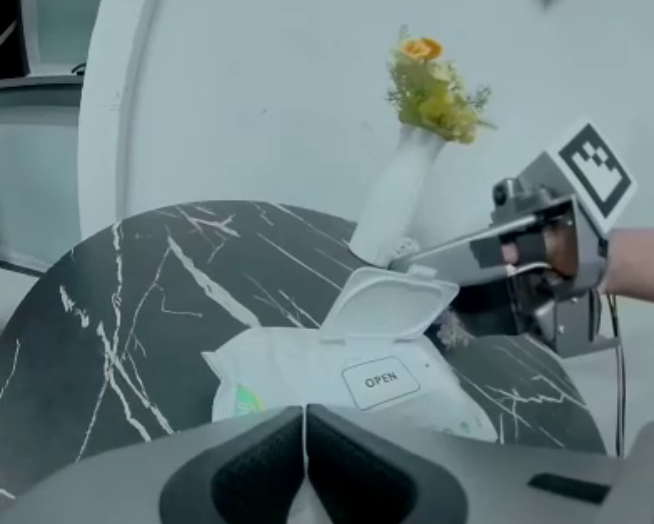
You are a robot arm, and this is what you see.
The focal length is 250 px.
1. how much further back is the surface at (482,423) compared to the surface at (92,454)
2.4 inches
2. If I'm looking through this camera, how far away is the raised lid at pixel (391,307)?
5.9 inches
3. Quick one: depth of the surface at (221,286)?
9.9 inches
